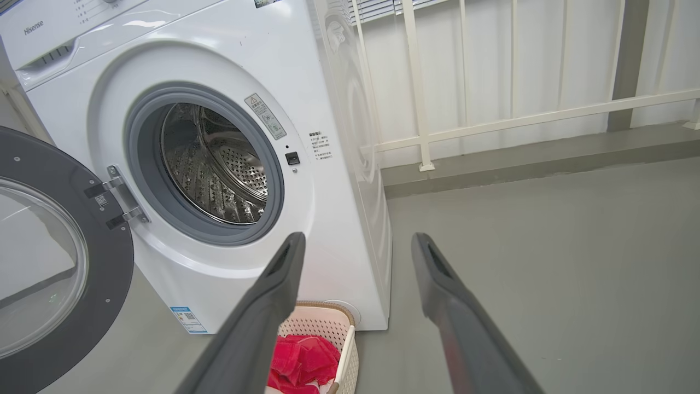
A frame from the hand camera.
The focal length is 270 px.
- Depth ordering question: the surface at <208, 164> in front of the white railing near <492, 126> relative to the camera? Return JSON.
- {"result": true}
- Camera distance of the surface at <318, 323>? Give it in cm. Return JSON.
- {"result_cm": 58.5}
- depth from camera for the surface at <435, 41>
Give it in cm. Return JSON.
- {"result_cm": 109.9}
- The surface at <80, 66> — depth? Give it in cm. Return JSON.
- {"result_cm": 44.3}
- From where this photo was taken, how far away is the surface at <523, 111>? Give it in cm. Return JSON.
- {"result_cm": 115.4}
